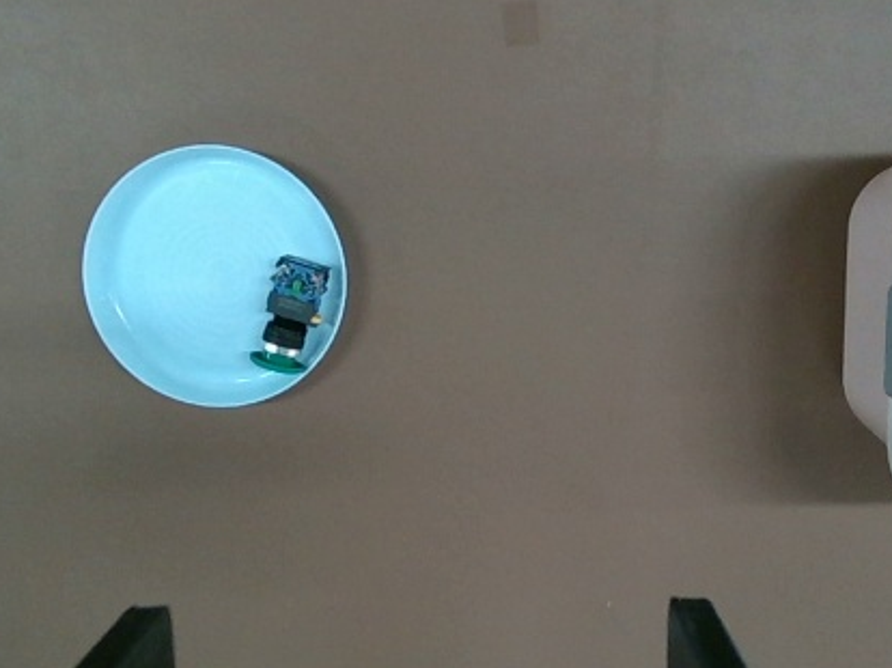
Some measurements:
Q: lateral/vertical alignment correction for the switch
Reply in plain English.
A: Slide 11.5 cm left and 1.7 cm up.
Q: What depth does the camera see the switch at? Reply in plain English.
A: 57.2 cm from the camera.
